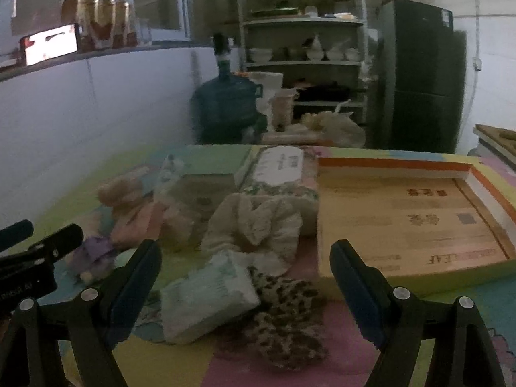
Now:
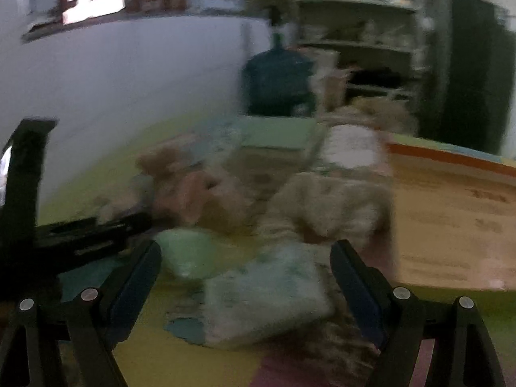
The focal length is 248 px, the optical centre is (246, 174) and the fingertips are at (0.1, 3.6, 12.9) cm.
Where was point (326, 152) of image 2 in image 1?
[255, 173]
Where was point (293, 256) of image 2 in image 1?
[223, 261]
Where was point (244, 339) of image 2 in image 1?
[194, 333]
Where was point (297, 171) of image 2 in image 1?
[229, 193]
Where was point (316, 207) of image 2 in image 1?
[245, 222]
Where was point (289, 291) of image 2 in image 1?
[220, 288]
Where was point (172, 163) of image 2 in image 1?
[127, 194]
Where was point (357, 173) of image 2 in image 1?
[283, 189]
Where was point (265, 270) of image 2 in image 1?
[202, 274]
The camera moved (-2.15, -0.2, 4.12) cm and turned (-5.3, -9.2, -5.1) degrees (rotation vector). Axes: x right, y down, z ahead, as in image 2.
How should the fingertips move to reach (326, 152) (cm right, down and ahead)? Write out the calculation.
Match in image 1: (255, 173)
Lens distortion: too large to triangulate
Estimated depth ~ 23.8 cm
Right of the camera ~ 7.9 cm
Down from the camera ~ -2.3 cm
From the fingertips = (right, down, depth) - fingertips = (7.9, -2.3, 23.8) - (0.1, 3.6, 12.9) = (7.8, -5.9, 10.9) cm
Between the fingers? no
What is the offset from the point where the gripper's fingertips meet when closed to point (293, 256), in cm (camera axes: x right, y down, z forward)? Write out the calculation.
Match in image 1: (223, 261)
Lens distortion: too large to triangulate
Estimated depth ~ 14.4 cm
Right of the camera ~ 2.9 cm
Down from the camera ~ 5.0 cm
From the fingertips = (right, down, depth) - fingertips = (2.9, 5.0, 14.4) - (0.1, 3.6, 12.9) = (2.8, 1.4, 1.5) cm
Between the fingers? maybe
